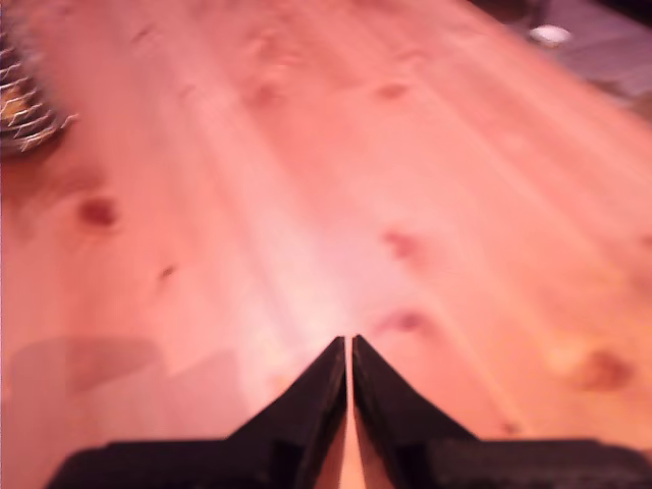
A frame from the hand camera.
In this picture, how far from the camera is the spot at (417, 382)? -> approx. 285 millimetres
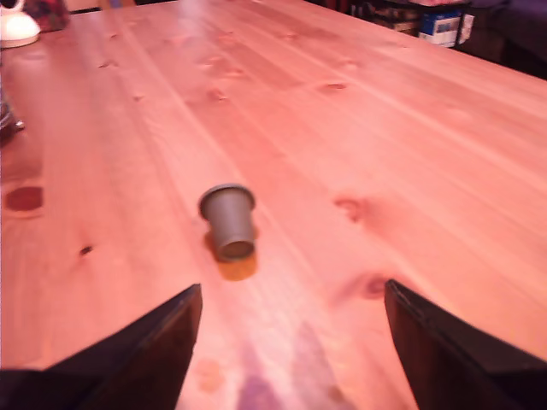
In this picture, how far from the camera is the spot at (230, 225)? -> approx. 220 millimetres
